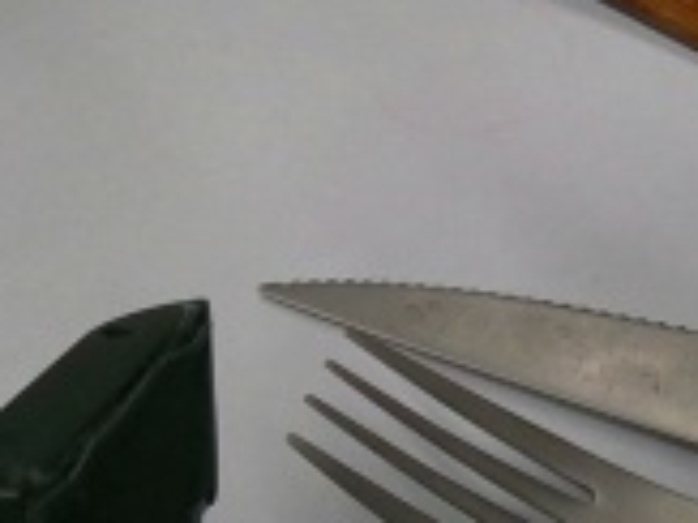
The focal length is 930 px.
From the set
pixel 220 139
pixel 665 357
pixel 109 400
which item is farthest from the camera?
pixel 220 139

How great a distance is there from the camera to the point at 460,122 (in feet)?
0.56

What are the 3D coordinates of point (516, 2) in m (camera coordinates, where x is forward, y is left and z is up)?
(0.188, -0.034, 0.053)

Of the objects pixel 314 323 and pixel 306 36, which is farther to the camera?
pixel 306 36

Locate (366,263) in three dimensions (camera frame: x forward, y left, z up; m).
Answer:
(0.156, -0.003, 0.000)

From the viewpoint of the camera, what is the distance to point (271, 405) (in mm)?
144

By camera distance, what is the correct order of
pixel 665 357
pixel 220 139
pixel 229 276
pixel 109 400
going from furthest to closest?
pixel 220 139
pixel 229 276
pixel 665 357
pixel 109 400

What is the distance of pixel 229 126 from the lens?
18.4 cm

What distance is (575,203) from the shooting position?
154 millimetres

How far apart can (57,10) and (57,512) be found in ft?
0.58

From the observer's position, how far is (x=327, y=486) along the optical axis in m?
0.13

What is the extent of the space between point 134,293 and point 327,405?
0.04 meters

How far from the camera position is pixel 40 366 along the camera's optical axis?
158 mm

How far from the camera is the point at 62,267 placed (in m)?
0.17

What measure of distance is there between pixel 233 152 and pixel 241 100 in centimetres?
1.3

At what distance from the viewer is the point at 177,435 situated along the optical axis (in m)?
0.08

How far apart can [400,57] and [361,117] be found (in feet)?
0.06

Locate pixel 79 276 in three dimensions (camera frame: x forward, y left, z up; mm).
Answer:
(169, 46, -3)

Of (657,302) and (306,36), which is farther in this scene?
(306,36)

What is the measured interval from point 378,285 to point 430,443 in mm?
30

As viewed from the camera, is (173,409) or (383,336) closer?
(173,409)

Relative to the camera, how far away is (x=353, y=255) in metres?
0.16
